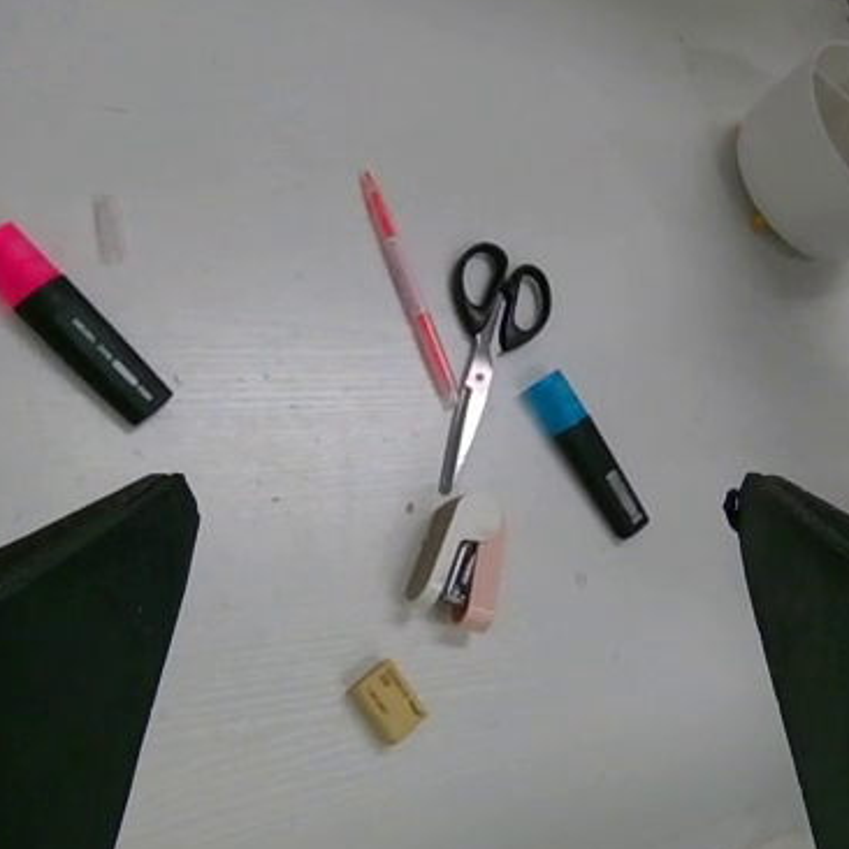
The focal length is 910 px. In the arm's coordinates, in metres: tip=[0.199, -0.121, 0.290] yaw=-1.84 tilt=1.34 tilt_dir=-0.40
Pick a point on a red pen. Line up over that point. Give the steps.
Red pen: at (388, 235)
Going straight down, the gripper lands at: (156, 675)
Offset right in the image: about 0.090 m
Offset up in the image: about 0.244 m
Image right, in the arm's axes = (cos(yaw), sin(yaw)) = (cos(-1.84), sin(-1.84)) = (-0.266, -0.964)
Image up, in the arm's axes = (-sin(yaw), cos(yaw)) = (0.964, -0.266)
Move = offset right * image right + offset up * image up = 0.090 * (-0.266, -0.964) + 0.244 * (0.964, -0.266) = (0.211, -0.152) m
Target = tip + move = (0.199, -0.121) + (0.211, -0.152) = (0.410, -0.273) m
Distance to move = sqrt(0.211^2 + (-0.152)^2) = 0.260 m
Lined up already (within 0.02 m)? 0.260 >= 0.02, so no
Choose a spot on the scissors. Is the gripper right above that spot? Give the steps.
Scissors: at (485, 311)
Going straight down, the gripper lands at: (156, 675)
Offset right in the image: about 0.153 m
Offset up in the image: about 0.211 m
Image right, in the arm's axes = (cos(yaw), sin(yaw)) = (cos(-1.84), sin(-1.84)) = (-0.266, -0.964)
Image up, in the arm's axes = (-sin(yaw), cos(yaw)) = (0.964, -0.266)
Move = offset right * image right + offset up * image up = 0.153 * (-0.266, -0.964) + 0.211 * (0.964, -0.266) = (0.163, -0.204) m
Target = tip + move = (0.199, -0.121) + (0.163, -0.204) = (0.362, -0.325) m
Distance to move = sqrt(0.163^2 + (-0.204)^2) = 0.261 m
Lined up (within 0.02 m)? 0.261 >= 0.02, so no
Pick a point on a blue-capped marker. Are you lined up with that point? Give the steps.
Blue-capped marker: at (553, 402)
Going straight down, the gripper lands at: (156, 675)
Offset right in the image: about 0.193 m
Offset up in the image: about 0.160 m
Image right, in the arm's axes = (cos(yaw), sin(yaw)) = (cos(-1.84), sin(-1.84)) = (-0.266, -0.964)
Image up, in the arm's axes = (-sin(yaw), cos(yaw)) = (0.964, -0.266)
Move = offset right * image right + offset up * image up = 0.193 * (-0.266, -0.964) + 0.160 * (0.964, -0.266) = (0.103, -0.229) m
Target = tip + move = (0.199, -0.121) + (0.103, -0.229) = (0.302, -0.350) m
Distance to move = sqrt(0.103^2 + (-0.229)^2) = 0.251 m
Lined up (within 0.02 m)? 0.251 >= 0.02, so no
